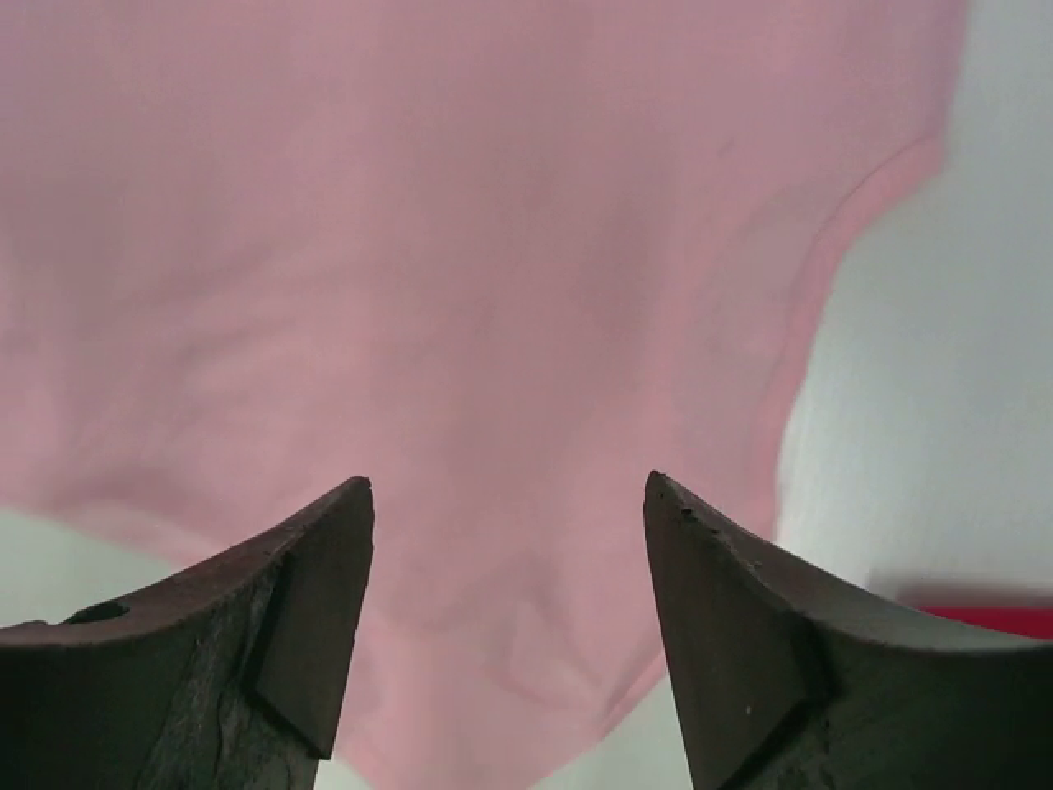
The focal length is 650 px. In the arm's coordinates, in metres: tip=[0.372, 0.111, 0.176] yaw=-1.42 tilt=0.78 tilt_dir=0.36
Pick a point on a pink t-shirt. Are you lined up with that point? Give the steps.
Pink t-shirt: pixel (496, 259)
Spot straight below the gripper: (583, 406)
Gap right in the image ≈ -0.042 m
Gap up in the image ≈ 0.068 m
Image right, in the arm's axes = (cos(yaw), sin(yaw)) = (cos(-1.42), sin(-1.42)) = (0.150, -0.989)
Image up, in the arm's axes = (-sin(yaw), cos(yaw)) = (0.989, 0.150)
Move = gap right × image right + gap up × image up = -0.042 × (0.150, -0.989) + 0.068 × (0.989, 0.150) = (0.061, 0.052) m
Goal = tip + move = (0.372, 0.111) + (0.061, 0.052) = (0.433, 0.163) m
Distance to move = √(0.061² + 0.052²) = 0.080 m
Lined up (within 0.02 m)? 0.080 ≥ 0.02, so no
